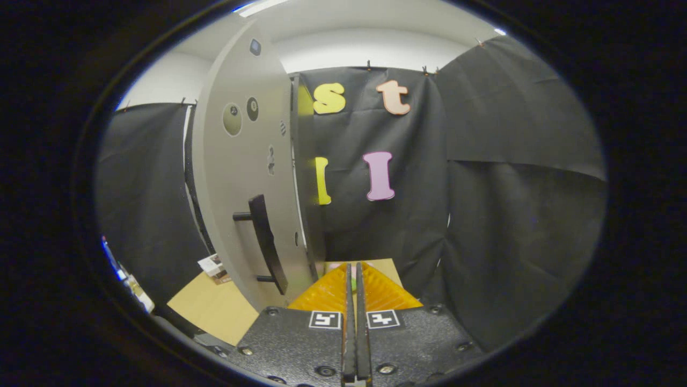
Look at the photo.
Q: Say whether the point at (294, 129) is located less than 30 cm from the camera that shot this.
A: Yes
Q: Please compute the straight-line distance between the point at (312, 292) and the point at (294, 129). Report lengths in centimetres.
A: 17.6
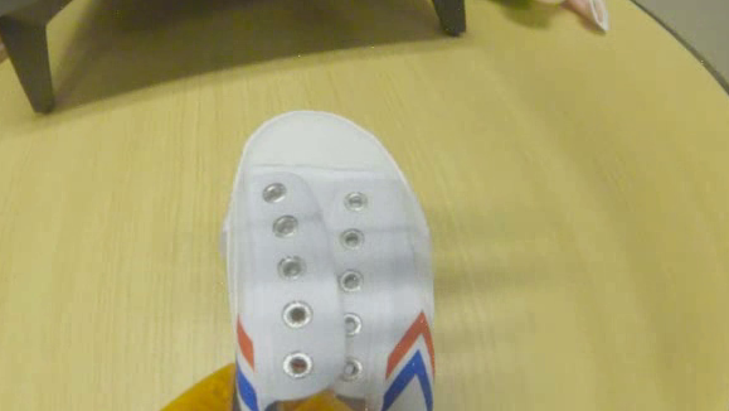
Q: Say whether the point at (185, 372) is located less than 7 cm from the camera that shot this.
A: No
Q: Please compute the straight-line distance between the point at (516, 8) and the point at (68, 329). Report lengths in centimetres.
A: 52.2
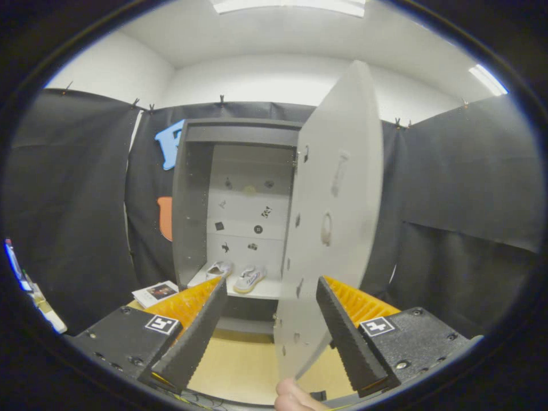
Q: Say whether the point at (255, 200) is located less than 55 cm from the camera that shot this.
A: No
Q: Please compute the straight-line distance between the point at (383, 226) and the point at (231, 105). Report lengths in centimetres.
A: 124.6
